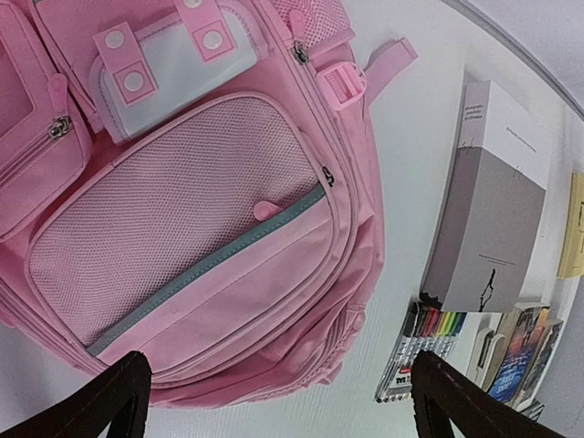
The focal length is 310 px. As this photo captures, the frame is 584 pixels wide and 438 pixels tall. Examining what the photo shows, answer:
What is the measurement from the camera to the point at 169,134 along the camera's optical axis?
0.18 meters

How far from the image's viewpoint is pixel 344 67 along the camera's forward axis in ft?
0.70

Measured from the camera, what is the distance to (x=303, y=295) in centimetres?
24.5

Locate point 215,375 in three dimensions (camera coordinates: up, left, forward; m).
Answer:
(-0.139, 0.059, 0.237)

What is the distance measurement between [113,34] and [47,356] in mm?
299

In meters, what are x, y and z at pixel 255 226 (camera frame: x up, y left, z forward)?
(-0.009, 0.020, 0.211)

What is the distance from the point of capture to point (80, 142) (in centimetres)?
17.2

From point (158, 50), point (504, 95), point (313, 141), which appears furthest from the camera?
point (504, 95)

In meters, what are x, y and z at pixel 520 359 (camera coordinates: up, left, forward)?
(-0.265, -0.430, 0.408)

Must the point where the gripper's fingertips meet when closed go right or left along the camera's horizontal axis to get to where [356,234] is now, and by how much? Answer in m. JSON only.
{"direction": "right", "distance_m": 0.059}

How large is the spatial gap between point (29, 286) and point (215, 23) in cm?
22.9

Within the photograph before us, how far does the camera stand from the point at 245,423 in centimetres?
29.5

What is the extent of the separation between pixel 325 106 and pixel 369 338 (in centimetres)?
25.2

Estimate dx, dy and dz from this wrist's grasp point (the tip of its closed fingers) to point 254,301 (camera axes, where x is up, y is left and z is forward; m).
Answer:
(-0.016, 0.023, 0.137)

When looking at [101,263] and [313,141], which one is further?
[313,141]

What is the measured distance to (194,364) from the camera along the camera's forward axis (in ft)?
0.75

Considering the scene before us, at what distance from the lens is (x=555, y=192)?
41.0 cm

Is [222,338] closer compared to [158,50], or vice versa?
[158,50]

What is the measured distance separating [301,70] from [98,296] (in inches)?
8.66

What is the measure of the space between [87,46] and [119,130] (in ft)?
0.23

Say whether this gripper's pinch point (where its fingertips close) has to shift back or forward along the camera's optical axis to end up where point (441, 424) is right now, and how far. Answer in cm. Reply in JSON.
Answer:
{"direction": "back", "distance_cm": 1.9}

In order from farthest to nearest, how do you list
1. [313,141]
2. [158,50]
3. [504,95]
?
[504,95], [313,141], [158,50]

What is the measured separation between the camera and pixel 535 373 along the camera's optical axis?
44.6 cm

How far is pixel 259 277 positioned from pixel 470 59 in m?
0.37

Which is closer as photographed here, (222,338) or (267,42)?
(267,42)

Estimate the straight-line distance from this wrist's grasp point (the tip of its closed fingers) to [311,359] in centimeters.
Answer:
17.0

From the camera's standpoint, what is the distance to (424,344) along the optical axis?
345mm
